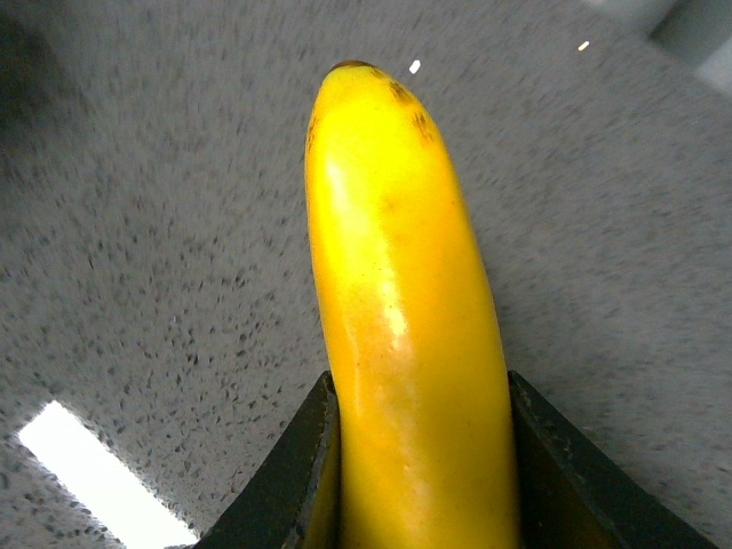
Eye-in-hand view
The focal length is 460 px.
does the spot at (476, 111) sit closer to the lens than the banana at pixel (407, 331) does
no
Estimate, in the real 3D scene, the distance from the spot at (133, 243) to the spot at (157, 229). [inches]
0.4 in
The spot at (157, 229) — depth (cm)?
15.9 cm
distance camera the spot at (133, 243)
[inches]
6.2 in
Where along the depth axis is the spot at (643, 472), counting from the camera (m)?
0.146 m
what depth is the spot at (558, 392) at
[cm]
15.3 cm
